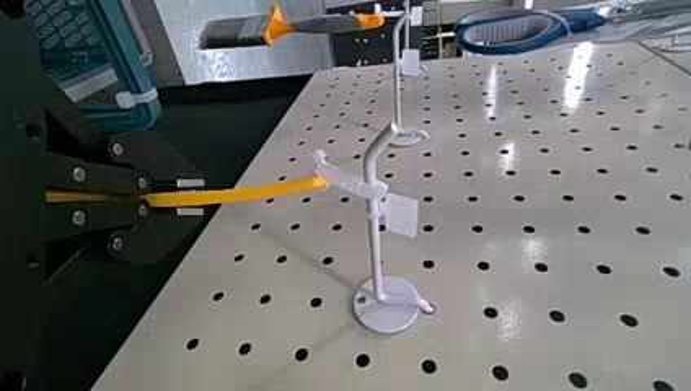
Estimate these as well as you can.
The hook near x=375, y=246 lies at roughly 148mm from the camera.
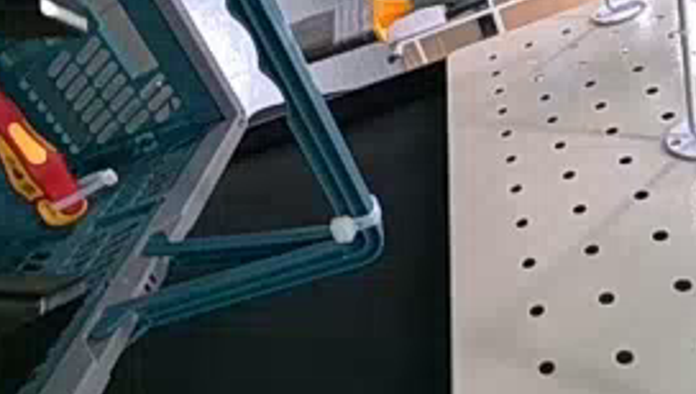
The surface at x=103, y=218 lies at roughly 319mm from the camera.
